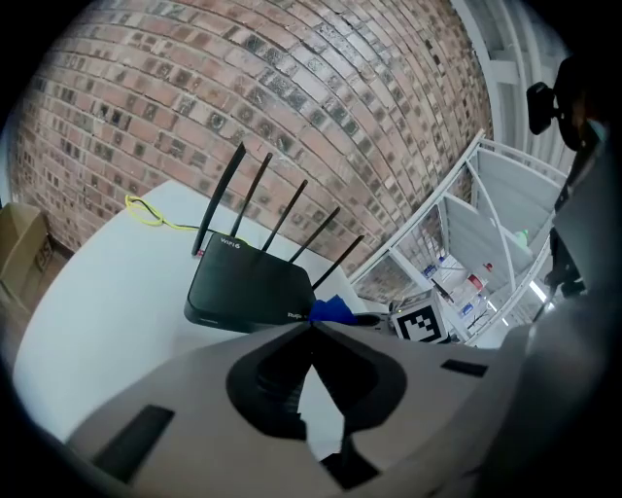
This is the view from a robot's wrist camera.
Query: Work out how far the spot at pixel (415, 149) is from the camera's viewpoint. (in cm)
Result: Approximately 50.0 cm.
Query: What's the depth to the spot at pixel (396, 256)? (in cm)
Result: Approximately 71.4 cm.
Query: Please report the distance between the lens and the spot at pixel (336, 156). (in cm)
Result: Approximately 45.5 cm.
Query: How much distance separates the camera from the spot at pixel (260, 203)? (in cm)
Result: Approximately 48.6 cm.
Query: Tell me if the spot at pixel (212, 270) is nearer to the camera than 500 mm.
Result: Yes.
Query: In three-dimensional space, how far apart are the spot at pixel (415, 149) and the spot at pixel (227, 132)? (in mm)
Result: Approximately 735 mm.
